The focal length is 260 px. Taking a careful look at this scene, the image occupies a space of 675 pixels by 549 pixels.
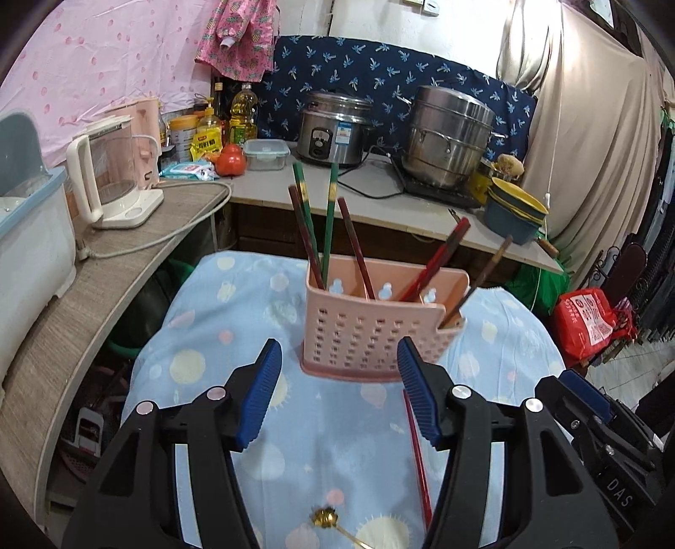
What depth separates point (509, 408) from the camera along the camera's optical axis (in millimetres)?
67

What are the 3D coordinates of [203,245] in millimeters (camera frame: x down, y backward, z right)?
(-79, -655, -374)

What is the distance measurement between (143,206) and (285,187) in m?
0.374

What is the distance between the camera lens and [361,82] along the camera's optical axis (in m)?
0.841

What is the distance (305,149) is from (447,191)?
1.611 ft

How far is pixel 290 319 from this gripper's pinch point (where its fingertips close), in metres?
0.261

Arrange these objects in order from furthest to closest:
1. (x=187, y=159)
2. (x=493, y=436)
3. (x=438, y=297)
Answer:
(x=187, y=159)
(x=438, y=297)
(x=493, y=436)

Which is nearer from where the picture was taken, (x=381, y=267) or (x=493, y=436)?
(x=493, y=436)

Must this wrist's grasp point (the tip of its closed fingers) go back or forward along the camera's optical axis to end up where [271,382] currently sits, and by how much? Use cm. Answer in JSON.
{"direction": "back", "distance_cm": 2.8}

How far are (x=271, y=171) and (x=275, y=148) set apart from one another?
3.09 inches

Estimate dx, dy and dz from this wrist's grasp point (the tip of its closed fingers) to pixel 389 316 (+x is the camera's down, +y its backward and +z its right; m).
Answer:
(0.005, -0.110, 0.049)

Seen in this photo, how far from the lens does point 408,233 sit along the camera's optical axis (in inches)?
28.55

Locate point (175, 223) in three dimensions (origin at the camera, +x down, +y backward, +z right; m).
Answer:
(-0.098, -0.420, -0.311)

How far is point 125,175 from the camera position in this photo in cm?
42.1

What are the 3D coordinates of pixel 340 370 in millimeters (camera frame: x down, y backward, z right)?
(120, -308, 3)

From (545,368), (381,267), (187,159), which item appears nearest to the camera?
(381,267)

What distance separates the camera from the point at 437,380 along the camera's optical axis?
8.4 centimetres

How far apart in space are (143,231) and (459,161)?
0.841 meters

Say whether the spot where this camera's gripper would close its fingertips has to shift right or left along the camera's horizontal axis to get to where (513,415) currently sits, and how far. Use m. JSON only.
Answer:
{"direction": "right", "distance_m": 0.060}

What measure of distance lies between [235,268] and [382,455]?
0.362 m

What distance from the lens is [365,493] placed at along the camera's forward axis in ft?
0.669

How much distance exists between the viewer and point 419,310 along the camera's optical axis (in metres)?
0.236

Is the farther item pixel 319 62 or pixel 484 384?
pixel 319 62

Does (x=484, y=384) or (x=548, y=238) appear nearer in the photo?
(x=484, y=384)

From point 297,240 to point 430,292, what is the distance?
21.98 inches

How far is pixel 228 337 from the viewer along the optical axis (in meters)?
0.332

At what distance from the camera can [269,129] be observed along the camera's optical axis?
1051 millimetres
